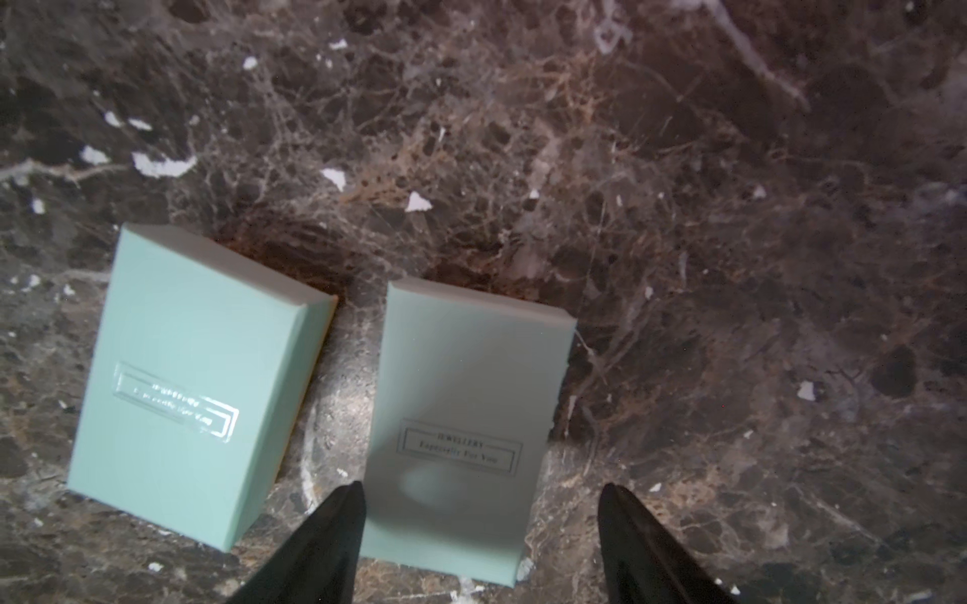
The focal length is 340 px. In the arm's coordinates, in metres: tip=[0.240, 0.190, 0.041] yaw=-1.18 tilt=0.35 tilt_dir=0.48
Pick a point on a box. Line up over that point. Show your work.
Box: pixel (475, 351)
Spot straight below the gripper: (481, 496)
Gap right in the image ≈ -0.002 m
Gap up in the image ≈ 0.040 m
Image right, in the arm's axes = (cos(yaw), sin(yaw)) = (cos(-1.18), sin(-1.18)) = (0.381, -0.925)
Image up, in the arm's axes = (-sin(yaw), cos(yaw)) = (0.925, 0.381)
Move = gap right × image right + gap up × image up = -0.002 × (0.381, -0.925) + 0.040 × (0.925, 0.381) = (0.036, 0.017) m
Target = tip + move = (0.240, 0.190) + (0.036, 0.017) = (0.276, 0.207) m
Length of the move = √(0.036² + 0.017²) = 0.040 m
Lined up to begin with (within 0.02 m)? 0.040 ≥ 0.02, so no
